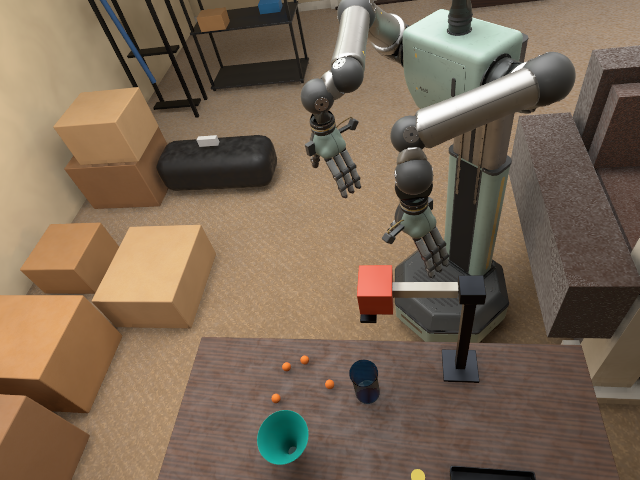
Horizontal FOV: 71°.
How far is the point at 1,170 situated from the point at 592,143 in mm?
3274

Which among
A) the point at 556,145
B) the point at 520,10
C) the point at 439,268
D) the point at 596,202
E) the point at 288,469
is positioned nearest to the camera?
the point at 439,268

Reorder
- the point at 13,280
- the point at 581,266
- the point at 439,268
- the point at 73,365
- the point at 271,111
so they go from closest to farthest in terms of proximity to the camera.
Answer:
the point at 439,268
the point at 581,266
the point at 73,365
the point at 13,280
the point at 271,111

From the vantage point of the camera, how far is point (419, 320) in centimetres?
214.2

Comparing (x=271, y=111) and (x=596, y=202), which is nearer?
(x=596, y=202)

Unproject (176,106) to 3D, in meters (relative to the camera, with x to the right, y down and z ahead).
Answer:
(-1.301, -1.210, 4.098)

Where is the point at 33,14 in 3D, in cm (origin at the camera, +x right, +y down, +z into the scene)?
(-193.7, -152.5, 305.5)

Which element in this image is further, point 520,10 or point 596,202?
point 520,10

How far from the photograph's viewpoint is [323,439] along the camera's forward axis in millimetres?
1270

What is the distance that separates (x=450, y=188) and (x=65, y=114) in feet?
8.279

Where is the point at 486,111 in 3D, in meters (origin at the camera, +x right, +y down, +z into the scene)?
(0.312, -0.241, 0.848)

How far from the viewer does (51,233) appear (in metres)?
2.906

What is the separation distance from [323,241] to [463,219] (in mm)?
1061

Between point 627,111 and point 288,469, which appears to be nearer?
point 288,469

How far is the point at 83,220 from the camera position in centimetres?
335.3

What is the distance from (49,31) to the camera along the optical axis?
3.190 m

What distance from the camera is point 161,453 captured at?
212.5 cm

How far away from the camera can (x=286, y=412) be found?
1211 millimetres

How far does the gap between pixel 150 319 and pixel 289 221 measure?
104.7cm

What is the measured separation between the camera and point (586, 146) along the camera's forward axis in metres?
2.040

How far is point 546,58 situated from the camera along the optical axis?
83.5 centimetres

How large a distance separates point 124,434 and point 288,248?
1.333 metres

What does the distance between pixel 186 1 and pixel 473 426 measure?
549.3 cm
